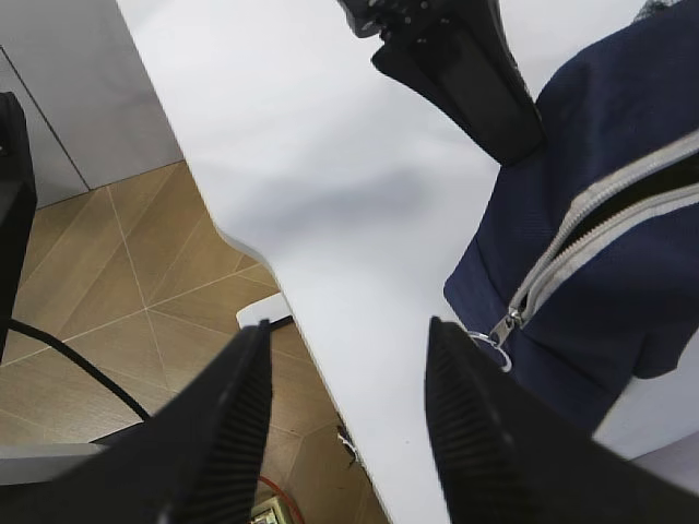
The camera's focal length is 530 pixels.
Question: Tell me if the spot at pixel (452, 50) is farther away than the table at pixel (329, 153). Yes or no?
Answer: no

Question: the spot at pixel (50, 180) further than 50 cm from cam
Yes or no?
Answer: yes

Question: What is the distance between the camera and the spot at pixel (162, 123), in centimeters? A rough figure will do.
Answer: The camera is 135 cm from the spot at pixel (162, 123).

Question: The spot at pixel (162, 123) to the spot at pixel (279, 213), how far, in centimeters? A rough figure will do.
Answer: About 106 cm.

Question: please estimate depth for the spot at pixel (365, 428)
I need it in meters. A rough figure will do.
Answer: That's 0.33 m.

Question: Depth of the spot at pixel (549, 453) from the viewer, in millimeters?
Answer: 71 mm from the camera.

